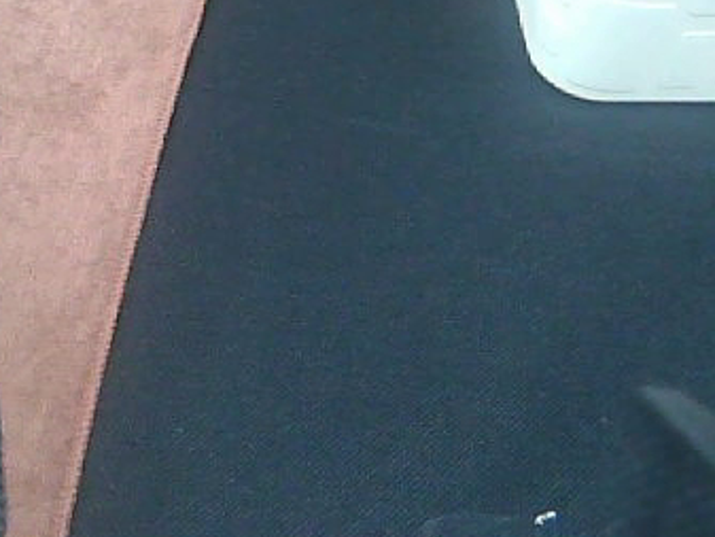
Q1. Tell me how far into the scene the point at column 368, row 525 sits, measured from the camera.
A1. Approximately 0.367 m

Q2. Hey, which is nearer the camera, the point at column 677, row 421 or the point at column 609, row 406?
A2. The point at column 677, row 421

Q3. Measure how far the point at column 616, row 344 and the point at column 609, row 406 are from each other.
A3. Approximately 0.028 m

Q4. For this image, is the camera closer to the point at column 155, row 149 or not, when compared with the point at column 378, row 453? Return a boolean.
A4. False

Q5. Please determine how far apart the point at column 378, row 453 and the point at column 669, row 376 are.
A5. Approximately 0.119 m

Q6. How far into the scene is the point at column 616, row 344, counting from the camera?
A6. Approximately 0.422 m

Q7. Camera distance of the point at column 669, row 376?
A7. Approximately 0.417 m

Q8. Estimate how far the point at column 677, row 421 lies from the point at column 155, row 149 in the physical scene.
A8. Approximately 0.366 m

